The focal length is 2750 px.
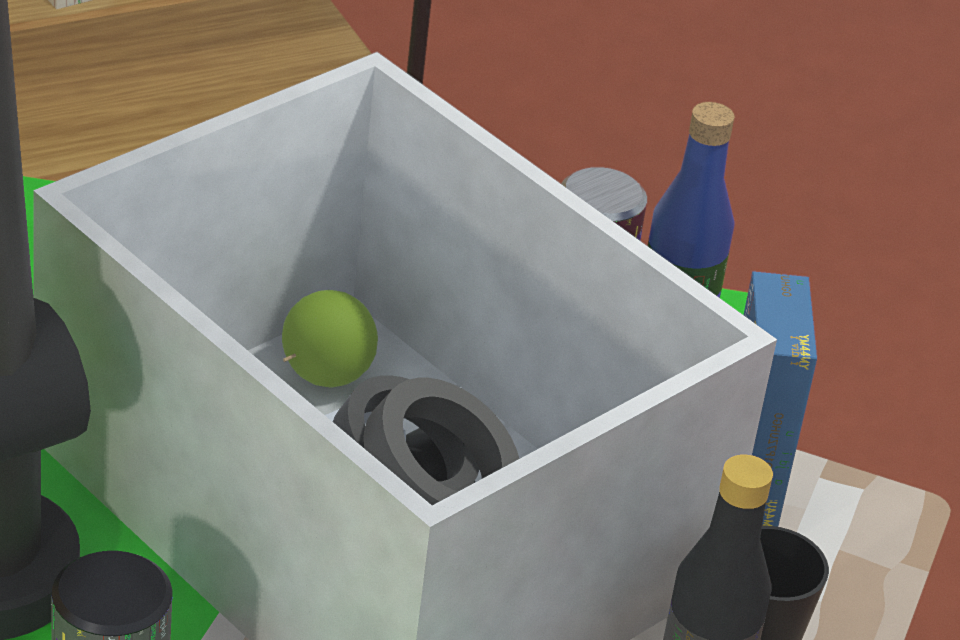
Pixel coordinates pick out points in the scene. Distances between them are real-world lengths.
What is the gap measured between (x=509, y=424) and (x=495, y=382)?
0.03 meters

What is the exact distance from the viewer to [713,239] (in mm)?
1993

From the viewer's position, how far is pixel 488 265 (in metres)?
1.97

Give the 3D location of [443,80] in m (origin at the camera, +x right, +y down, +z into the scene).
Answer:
(-0.049, -0.322, 3.702)

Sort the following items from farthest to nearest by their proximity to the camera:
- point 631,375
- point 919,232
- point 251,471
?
point 919,232 → point 631,375 → point 251,471

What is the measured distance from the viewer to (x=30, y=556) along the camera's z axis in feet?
5.93

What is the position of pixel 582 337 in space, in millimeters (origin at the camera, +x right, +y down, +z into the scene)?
(71, 12, 1913)

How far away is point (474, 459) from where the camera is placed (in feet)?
6.00

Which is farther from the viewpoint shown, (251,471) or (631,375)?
(631,375)

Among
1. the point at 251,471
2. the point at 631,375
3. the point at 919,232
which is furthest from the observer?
the point at 919,232

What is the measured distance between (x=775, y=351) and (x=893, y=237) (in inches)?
68.09

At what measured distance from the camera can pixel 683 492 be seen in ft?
5.92

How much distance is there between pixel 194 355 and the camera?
1.74 meters

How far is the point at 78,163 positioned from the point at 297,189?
87.4 cm

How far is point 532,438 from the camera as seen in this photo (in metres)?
2.00

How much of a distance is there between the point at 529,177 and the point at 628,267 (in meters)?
0.10

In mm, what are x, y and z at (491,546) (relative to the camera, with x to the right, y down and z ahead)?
(7, 138, 1670)

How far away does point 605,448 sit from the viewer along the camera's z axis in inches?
67.00

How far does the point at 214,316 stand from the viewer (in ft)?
6.58

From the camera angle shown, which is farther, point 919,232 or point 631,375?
point 919,232

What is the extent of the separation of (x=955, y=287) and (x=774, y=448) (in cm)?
162.7

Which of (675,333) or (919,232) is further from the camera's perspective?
(919,232)

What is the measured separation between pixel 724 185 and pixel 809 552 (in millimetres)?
306
